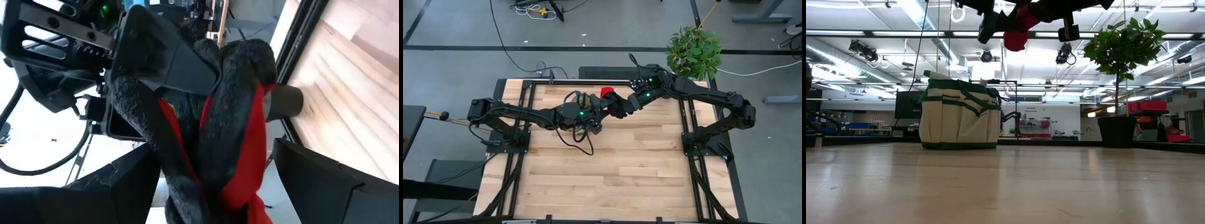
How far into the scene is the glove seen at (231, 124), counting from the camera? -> Roughly 88 millimetres
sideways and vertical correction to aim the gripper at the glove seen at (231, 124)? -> 3 millimetres to the right, 21 millimetres up
